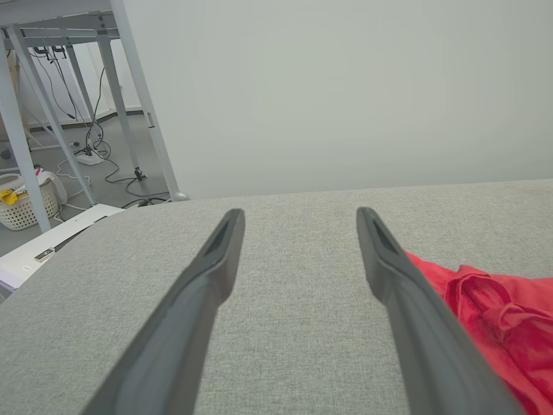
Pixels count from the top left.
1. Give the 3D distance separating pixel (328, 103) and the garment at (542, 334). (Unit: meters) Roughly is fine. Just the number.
0.47
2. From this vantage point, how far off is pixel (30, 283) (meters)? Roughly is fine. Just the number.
0.34
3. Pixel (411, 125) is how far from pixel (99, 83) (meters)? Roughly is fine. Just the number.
2.80
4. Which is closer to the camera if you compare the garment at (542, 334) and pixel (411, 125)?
garment at (542, 334)
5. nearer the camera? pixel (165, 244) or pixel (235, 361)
pixel (235, 361)
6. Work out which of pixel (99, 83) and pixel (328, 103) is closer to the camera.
pixel (328, 103)
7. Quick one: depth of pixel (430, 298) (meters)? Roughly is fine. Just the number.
0.07
